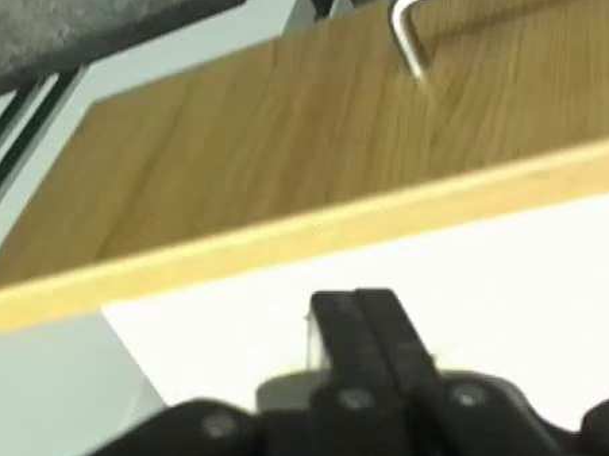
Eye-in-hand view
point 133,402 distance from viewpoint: 59 cm
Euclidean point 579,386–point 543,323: 4 cm
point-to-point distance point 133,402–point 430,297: 22 cm
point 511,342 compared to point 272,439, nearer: point 272,439
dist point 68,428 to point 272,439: 50 cm
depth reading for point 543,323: 45 cm
